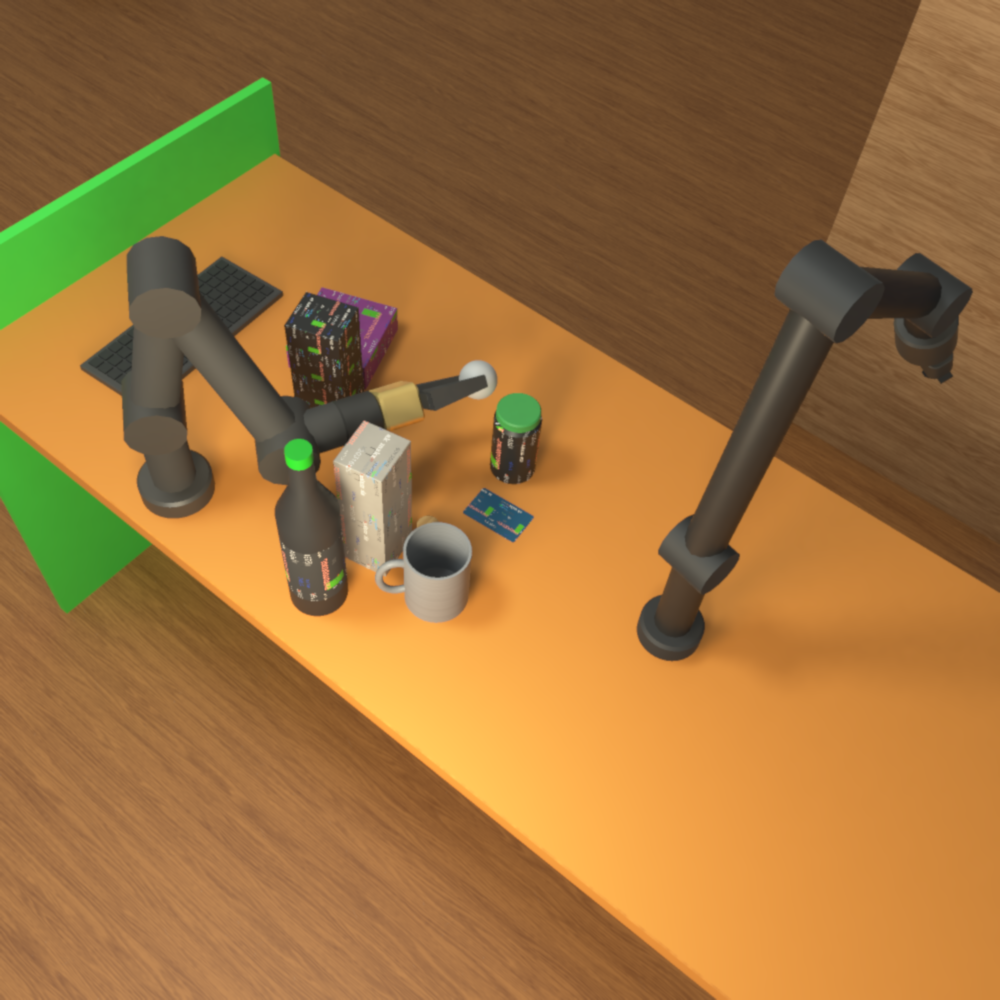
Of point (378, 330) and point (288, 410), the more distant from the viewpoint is point (378, 330).
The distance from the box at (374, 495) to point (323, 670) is 0.24 m.
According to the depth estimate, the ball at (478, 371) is 1.44 m from the camera.
